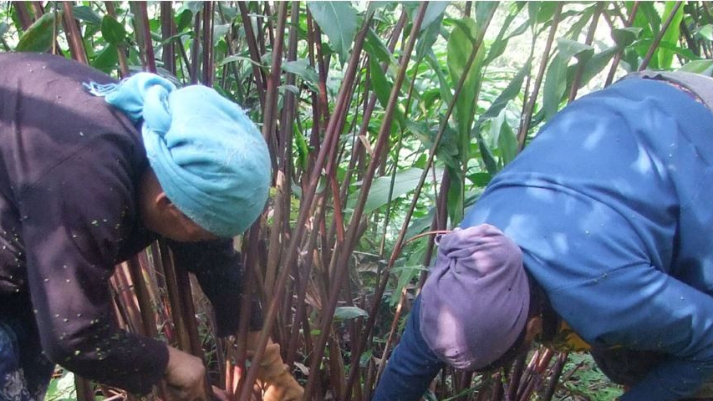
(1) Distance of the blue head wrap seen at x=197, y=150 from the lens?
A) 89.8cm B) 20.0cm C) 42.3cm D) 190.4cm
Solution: D
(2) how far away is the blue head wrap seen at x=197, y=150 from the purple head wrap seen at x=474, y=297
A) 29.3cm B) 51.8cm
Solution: B
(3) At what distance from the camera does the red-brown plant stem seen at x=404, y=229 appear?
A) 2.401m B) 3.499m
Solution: A
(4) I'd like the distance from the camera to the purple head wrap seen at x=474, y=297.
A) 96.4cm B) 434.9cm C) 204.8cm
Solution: C
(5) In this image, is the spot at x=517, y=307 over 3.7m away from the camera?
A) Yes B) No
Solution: B
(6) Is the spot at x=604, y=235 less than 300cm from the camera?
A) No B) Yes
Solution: B
